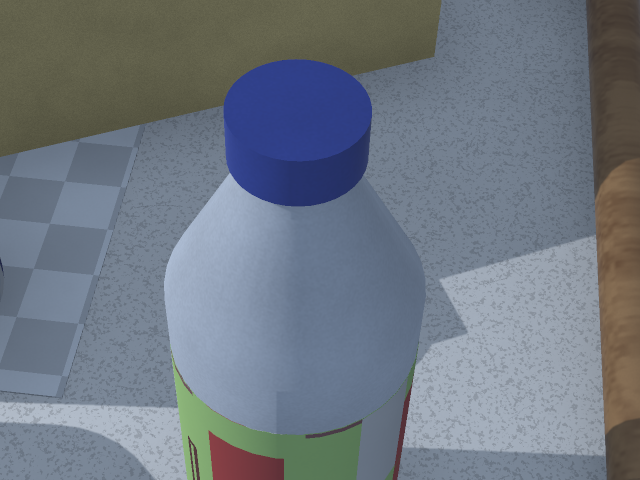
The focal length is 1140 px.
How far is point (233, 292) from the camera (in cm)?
24.6
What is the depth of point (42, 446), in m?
0.386
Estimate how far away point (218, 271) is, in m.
0.247
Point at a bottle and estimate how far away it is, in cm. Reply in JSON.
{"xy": [294, 293], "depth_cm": 24.2}
